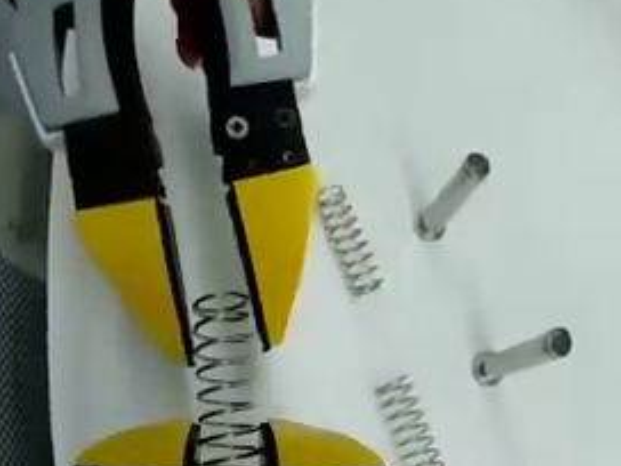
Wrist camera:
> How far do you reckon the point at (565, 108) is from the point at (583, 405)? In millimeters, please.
192 mm
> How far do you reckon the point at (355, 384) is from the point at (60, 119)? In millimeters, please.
156 mm
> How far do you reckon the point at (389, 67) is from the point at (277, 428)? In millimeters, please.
235 mm
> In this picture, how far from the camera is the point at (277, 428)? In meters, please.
0.110 m
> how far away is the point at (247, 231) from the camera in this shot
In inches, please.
4.8 in
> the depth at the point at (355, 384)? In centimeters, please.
20.2 cm
